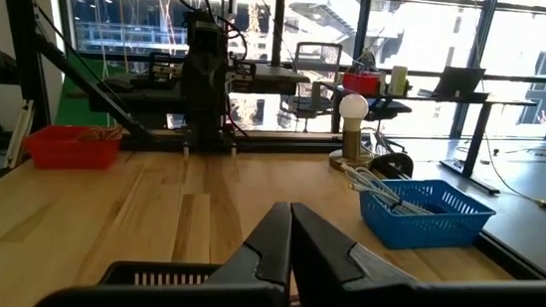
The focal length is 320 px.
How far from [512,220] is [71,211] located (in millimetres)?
2932

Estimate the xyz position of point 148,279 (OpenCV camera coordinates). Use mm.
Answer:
(-111, 113, 281)

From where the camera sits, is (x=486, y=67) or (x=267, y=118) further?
(x=486, y=67)

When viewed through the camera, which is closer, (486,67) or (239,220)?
(239,220)

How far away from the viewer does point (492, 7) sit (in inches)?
146.59

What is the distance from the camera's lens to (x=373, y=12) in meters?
3.60

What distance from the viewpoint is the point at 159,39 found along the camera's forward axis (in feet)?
11.18

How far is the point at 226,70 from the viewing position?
581 mm

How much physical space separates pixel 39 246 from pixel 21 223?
0.240 feet

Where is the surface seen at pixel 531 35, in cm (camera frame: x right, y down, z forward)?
(304.5, -139.4, 388.5)

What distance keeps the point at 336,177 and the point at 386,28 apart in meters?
3.52

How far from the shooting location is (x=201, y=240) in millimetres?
418

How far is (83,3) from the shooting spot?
321.4 cm

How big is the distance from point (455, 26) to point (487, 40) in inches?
17.47

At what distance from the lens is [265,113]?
11.082ft

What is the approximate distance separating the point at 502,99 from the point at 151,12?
3.40 meters

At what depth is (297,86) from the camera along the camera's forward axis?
1.15 meters

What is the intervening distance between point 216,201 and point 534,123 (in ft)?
16.72

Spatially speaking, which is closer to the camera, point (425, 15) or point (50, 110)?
point (50, 110)

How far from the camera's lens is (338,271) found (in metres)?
0.06

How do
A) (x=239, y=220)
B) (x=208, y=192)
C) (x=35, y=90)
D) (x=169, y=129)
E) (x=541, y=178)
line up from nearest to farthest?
1. (x=239, y=220)
2. (x=208, y=192)
3. (x=35, y=90)
4. (x=169, y=129)
5. (x=541, y=178)

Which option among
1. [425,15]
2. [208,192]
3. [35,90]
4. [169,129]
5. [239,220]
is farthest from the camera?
[425,15]

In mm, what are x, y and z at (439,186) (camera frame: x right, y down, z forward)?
(265, 53, 521)
